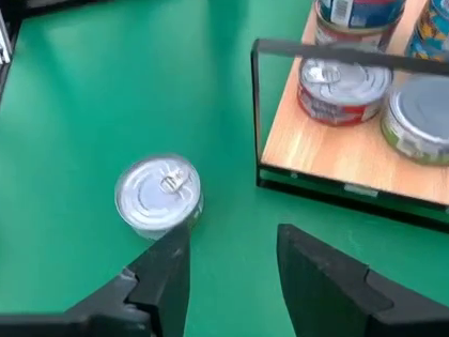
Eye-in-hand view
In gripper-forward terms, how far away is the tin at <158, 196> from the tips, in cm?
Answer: 21.8 centimetres
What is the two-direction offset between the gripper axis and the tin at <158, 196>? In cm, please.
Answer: left: 5.2 centimetres, down: 7.7 centimetres
